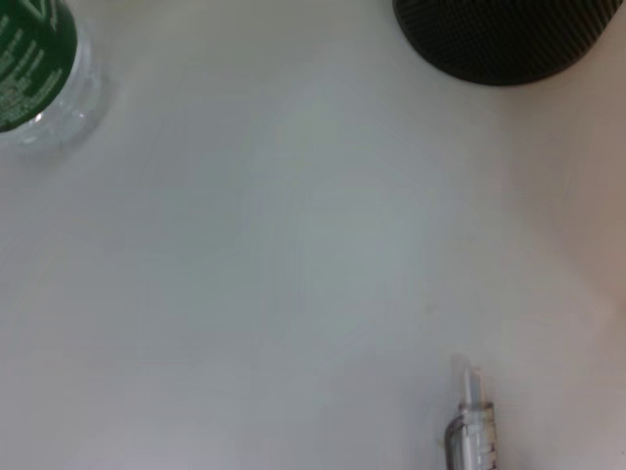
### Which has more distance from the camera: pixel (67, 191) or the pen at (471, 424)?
pixel (67, 191)

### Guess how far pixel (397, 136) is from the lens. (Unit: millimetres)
216mm

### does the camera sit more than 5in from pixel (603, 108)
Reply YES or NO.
YES

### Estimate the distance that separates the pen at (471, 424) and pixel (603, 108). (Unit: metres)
0.12m

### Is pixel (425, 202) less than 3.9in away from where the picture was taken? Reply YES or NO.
NO

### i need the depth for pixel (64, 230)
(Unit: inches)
9in

